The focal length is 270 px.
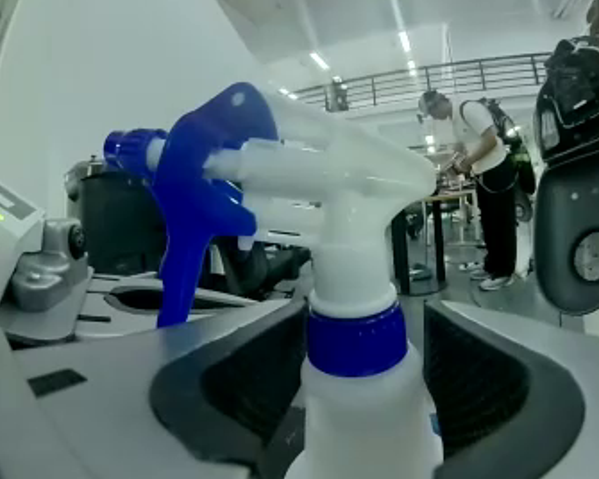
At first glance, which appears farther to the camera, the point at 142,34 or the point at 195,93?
the point at 195,93

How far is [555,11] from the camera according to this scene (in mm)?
2757

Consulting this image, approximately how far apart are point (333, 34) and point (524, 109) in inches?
187.15

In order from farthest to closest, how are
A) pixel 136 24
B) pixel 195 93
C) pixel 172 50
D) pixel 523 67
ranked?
pixel 523 67 → pixel 195 93 → pixel 172 50 → pixel 136 24

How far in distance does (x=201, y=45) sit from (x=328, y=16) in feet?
13.446

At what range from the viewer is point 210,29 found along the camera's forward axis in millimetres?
2442

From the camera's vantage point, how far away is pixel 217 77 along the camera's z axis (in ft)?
8.446

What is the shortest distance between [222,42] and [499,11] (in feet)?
19.908

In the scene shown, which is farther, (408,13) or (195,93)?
(408,13)

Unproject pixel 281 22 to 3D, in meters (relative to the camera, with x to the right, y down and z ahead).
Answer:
(-0.675, -4.902, 5.040)

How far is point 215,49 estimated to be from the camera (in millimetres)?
2547

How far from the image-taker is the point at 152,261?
142.9 centimetres

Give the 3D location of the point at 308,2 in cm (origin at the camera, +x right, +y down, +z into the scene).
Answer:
(-8.0, -492.7, 437.3)

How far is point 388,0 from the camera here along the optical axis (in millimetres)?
4006

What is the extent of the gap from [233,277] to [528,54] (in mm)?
6680

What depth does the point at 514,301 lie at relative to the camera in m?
1.452

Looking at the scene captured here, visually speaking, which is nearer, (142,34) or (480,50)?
(142,34)

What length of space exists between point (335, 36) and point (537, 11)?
501.7cm

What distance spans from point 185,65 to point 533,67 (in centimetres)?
634.2

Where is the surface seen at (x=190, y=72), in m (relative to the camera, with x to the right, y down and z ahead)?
(-1.097, -1.477, 2.211)

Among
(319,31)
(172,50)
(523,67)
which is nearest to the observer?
(172,50)

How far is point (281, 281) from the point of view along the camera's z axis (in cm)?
158.3

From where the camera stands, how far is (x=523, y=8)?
315.0 cm
